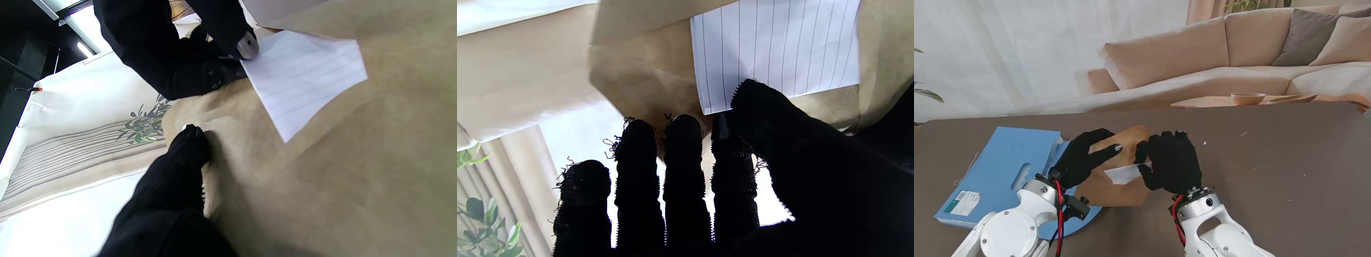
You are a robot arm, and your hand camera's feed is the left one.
Q1. Please estimate how far the spot at pixel column 29, row 25 lies from the spot at pixel column 86, row 183. (Unit: centimetres)
A1. My estimate is 366.8 cm.

Q2. If I'm looking through this camera, how far away is the spot at pixel column 45, row 215? (Unit: centimetres)
A2. I'd estimate 56.4 cm.

Q3. Say which is more distant from the camera: the spot at pixel column 10, row 184 or the spot at pixel column 29, row 25.
A3. The spot at pixel column 29, row 25 sits farther back.

Q4. What's the distance to the spot at pixel column 121, row 47 from the camera position? (Unit: centimetres)
A4. Somewhere near 12.3 cm.

